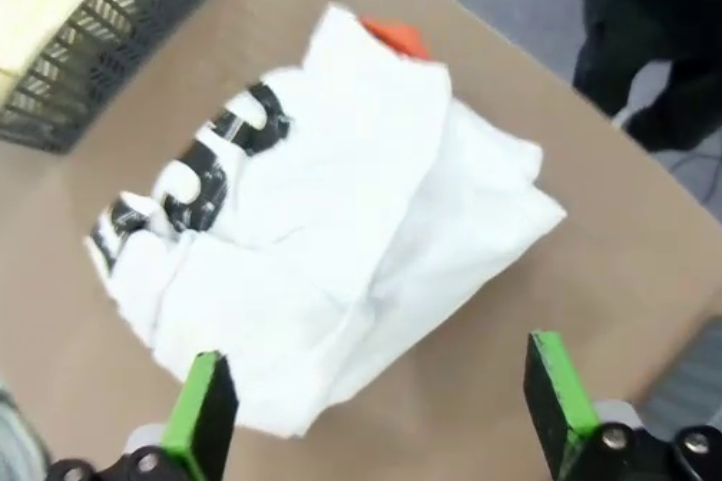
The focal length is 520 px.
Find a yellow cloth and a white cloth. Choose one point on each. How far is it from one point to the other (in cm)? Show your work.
Yellow cloth: pixel (6, 10), depth ~ 36.8 cm
White cloth: pixel (334, 239), depth ~ 29.9 cm
Offset in the image plane ~ 40.6 cm
Depth offset = 36.8 - 29.9 = 6.9 cm
Total distance = sqrt(offset in the image plane**2 + depth offset**2) = sqrt(40.6**2 + 6.9**2) = 41.2 cm
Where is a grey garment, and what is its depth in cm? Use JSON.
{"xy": [699, 99], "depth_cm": 65.7}
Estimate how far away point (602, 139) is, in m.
0.40
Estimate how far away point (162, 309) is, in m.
0.29
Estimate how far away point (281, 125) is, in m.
0.34
